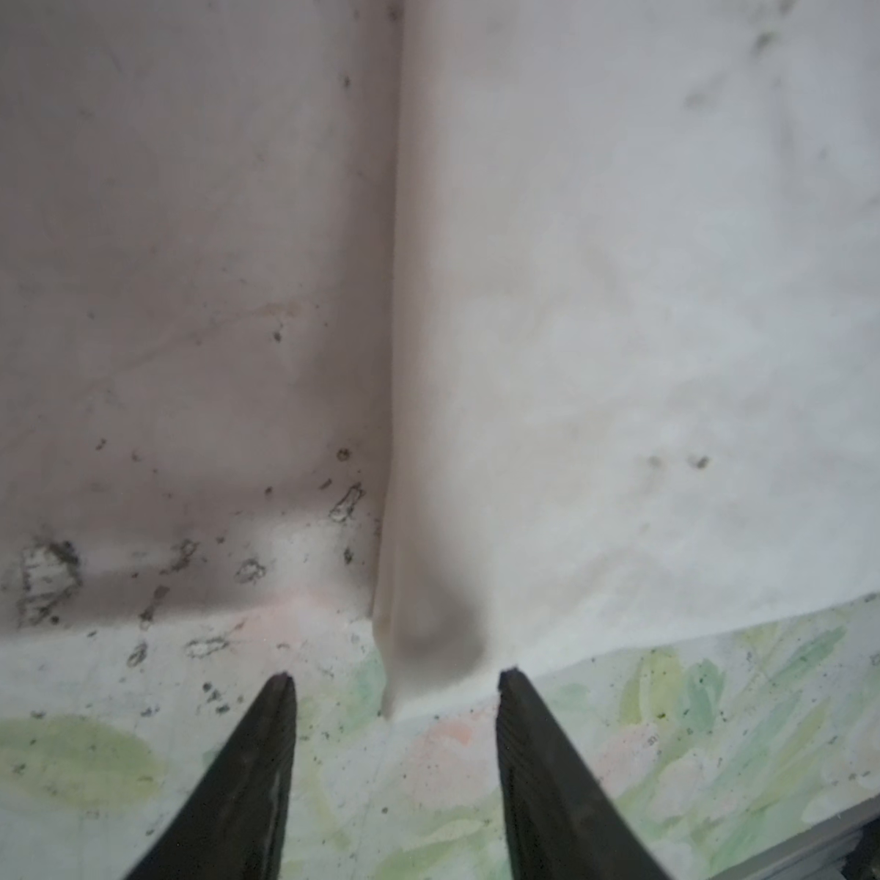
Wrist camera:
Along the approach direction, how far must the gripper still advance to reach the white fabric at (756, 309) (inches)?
About 1.5 inches along the axis.
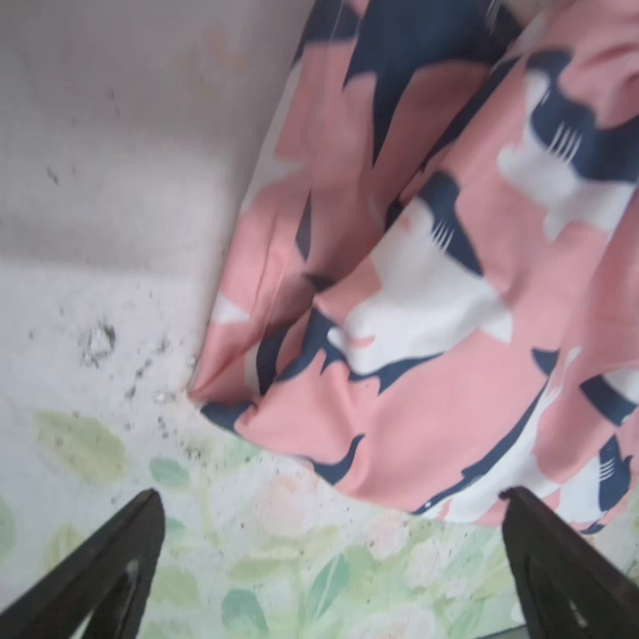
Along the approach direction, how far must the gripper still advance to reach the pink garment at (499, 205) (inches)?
About 2.9 inches along the axis.
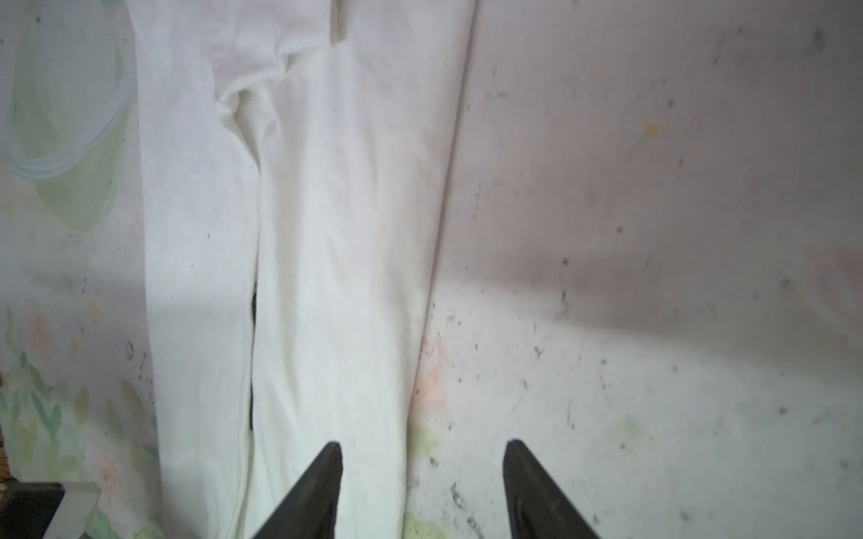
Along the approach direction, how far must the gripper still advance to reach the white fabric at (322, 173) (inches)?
About 4.7 inches along the axis.
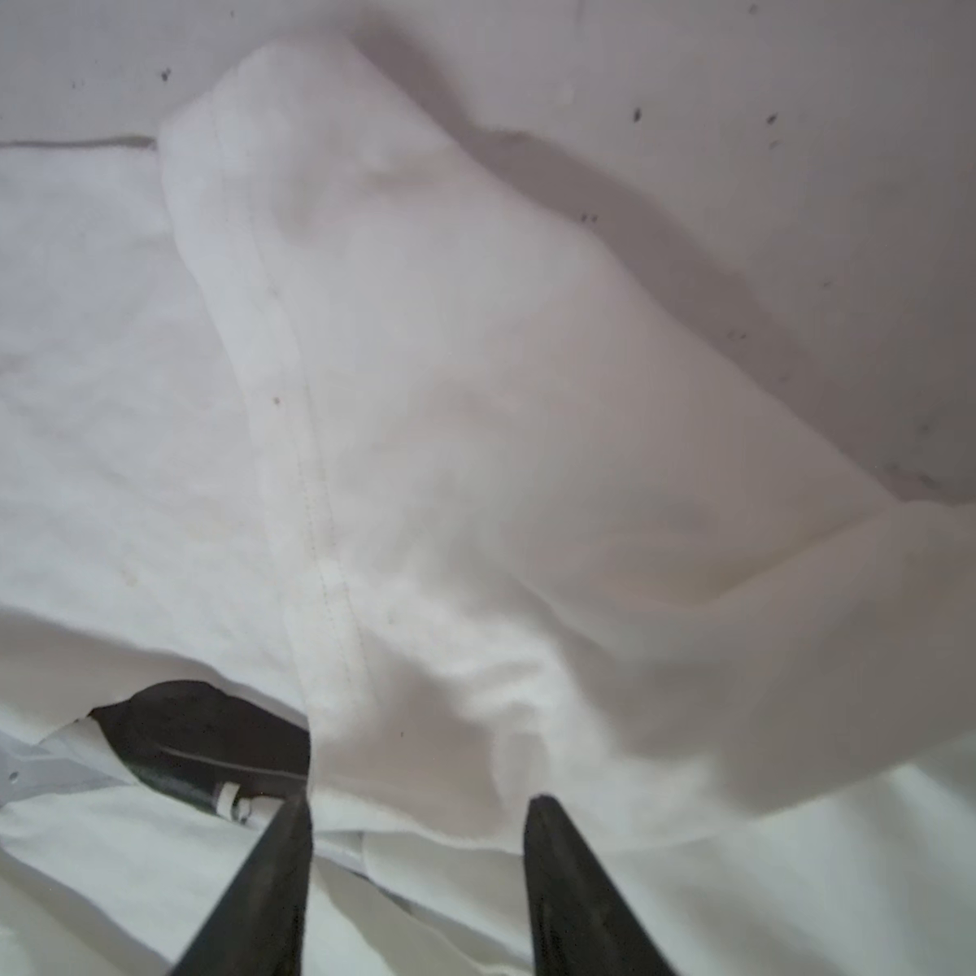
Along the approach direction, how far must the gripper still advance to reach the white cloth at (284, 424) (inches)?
About 2.7 inches along the axis.
